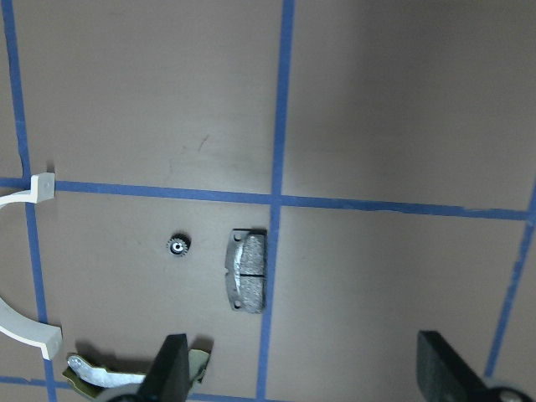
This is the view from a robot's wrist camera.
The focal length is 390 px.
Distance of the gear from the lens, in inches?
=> 14.8 in
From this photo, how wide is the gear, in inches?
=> 0.8 in
